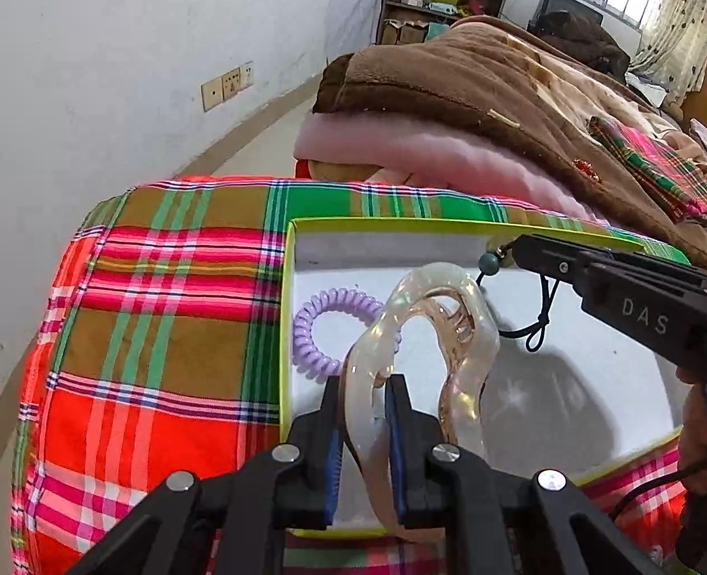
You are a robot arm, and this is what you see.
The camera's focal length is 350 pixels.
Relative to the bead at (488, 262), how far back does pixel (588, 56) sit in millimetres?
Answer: Roughly 1162 mm farther from the camera.
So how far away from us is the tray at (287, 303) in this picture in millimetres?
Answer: Maybe 157 mm.
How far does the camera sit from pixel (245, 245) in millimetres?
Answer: Close to 207 mm.
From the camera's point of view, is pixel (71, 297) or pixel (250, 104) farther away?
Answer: I'd go with pixel (250, 104).
